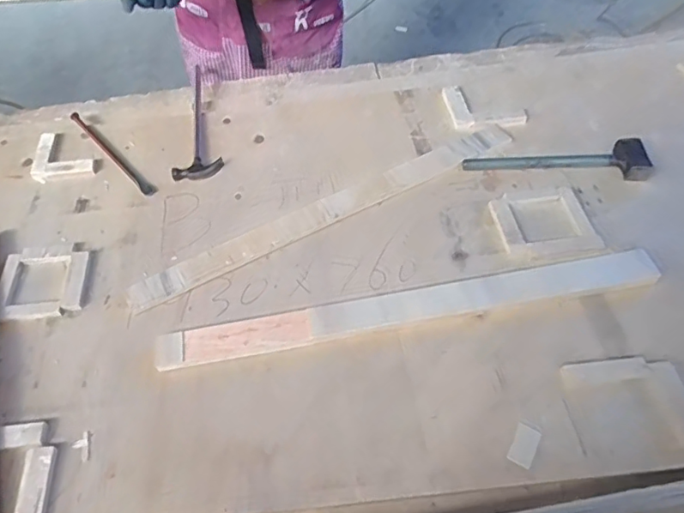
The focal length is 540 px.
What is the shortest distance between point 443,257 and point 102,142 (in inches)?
28.31

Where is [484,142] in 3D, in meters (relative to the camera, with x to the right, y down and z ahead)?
(0.270, -0.217, 1.043)

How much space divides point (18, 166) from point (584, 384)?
1.07 metres

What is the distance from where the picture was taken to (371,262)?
887mm

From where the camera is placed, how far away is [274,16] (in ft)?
3.63

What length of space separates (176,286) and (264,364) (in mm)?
209

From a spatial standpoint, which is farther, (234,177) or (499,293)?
(234,177)

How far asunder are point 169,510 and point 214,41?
0.96 m

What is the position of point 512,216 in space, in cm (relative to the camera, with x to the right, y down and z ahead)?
(28.6, -6.7, 92.5)

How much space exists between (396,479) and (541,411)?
0.22 m

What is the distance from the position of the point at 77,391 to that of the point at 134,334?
0.11m

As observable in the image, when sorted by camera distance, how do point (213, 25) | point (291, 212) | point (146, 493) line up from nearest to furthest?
1. point (146, 493)
2. point (291, 212)
3. point (213, 25)

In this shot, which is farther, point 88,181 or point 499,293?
point 88,181

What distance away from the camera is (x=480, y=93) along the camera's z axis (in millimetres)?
1149

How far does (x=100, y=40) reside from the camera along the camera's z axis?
2316 millimetres

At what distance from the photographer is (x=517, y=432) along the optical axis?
725 millimetres

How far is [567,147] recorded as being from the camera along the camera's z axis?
1037mm

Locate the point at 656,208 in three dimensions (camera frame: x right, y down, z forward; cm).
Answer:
(53.5, -8.2, 95.5)

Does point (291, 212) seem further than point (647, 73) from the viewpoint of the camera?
No

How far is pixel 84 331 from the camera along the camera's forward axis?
32.06 inches

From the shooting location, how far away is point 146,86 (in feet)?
7.89

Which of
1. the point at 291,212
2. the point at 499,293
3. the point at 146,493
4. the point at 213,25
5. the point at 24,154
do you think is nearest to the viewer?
the point at 146,493

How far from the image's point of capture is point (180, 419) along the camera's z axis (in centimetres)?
72.9
